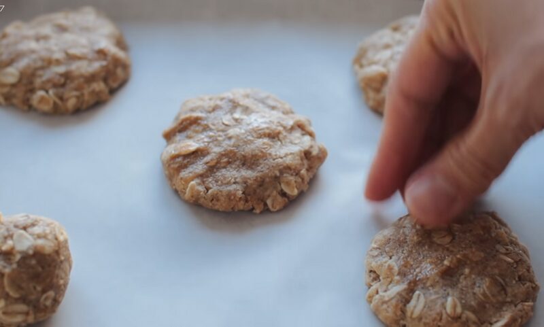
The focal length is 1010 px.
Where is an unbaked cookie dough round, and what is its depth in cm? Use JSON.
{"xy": [240, 151], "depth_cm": 37.2}
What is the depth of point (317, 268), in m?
0.354
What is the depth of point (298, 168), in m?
0.373
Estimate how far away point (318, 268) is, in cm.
35.4
